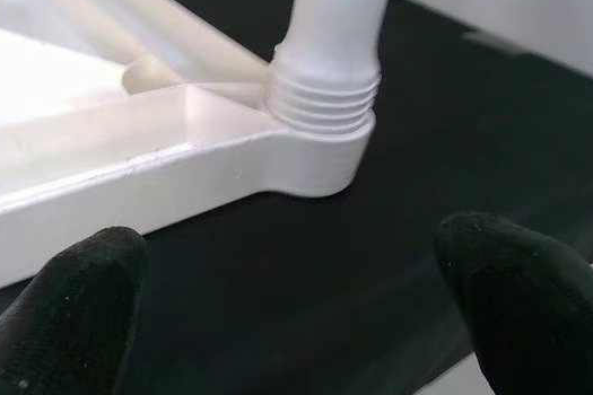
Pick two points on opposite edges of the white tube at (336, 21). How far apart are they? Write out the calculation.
Physical span ≈ 3.8 cm
Edge pixels: (293, 14), (378, 28)
Span in pixels = √((378 - 293)² + (28 - 14)²) = 86 px
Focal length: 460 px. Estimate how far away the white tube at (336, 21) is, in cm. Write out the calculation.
Distance from the camera = focal length · physical span / span in pixels = 460 · 3.8 / 86 = 20.3 cm
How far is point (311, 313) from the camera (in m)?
0.175
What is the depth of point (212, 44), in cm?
27.0
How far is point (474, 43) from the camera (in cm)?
47.3
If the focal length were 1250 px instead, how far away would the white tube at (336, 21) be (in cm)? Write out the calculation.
Distance from the camera = focal length · physical span / span in pixels = 1250 · 3.8 / 86 = 55.2 cm
